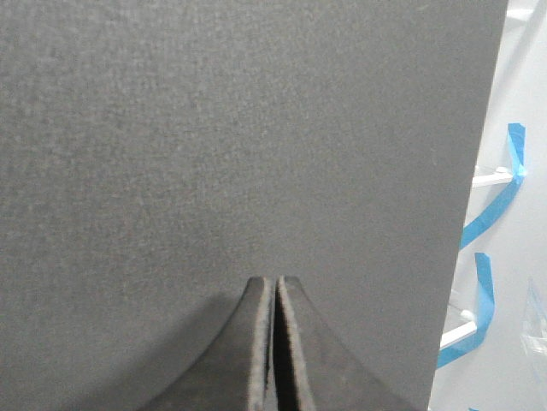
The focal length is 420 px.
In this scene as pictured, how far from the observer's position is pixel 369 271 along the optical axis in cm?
18.8

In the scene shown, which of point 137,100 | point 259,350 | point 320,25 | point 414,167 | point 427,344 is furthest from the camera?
point 427,344

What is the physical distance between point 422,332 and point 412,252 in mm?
61

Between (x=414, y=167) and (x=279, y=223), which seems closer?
(x=279, y=223)

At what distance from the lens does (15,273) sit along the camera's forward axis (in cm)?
10.0

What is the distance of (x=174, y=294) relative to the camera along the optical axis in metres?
0.127

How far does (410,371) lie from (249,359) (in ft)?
0.661

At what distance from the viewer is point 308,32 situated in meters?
0.131

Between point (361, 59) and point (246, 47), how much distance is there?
0.049m

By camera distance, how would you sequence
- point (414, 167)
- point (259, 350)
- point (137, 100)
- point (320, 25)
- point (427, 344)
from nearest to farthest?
point (259, 350) → point (137, 100) → point (320, 25) → point (414, 167) → point (427, 344)

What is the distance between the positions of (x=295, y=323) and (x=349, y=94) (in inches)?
3.52

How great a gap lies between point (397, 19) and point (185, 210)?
0.342ft

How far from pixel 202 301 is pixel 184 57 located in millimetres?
74

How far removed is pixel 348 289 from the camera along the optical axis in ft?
0.596

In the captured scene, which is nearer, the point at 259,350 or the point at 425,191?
the point at 259,350

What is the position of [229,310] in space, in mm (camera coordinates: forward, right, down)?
(141, -15, 41)

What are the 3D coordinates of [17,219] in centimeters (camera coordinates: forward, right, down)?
(9.7, -5.8, 0.7)

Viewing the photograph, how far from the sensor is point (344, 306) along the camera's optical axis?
18.3 centimetres

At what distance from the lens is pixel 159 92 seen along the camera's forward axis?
0.353ft

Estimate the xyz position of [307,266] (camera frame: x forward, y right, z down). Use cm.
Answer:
(16.0, 1.3, 3.0)

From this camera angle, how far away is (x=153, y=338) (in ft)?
0.419

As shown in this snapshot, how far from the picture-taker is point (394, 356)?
227mm

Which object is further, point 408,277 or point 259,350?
point 408,277
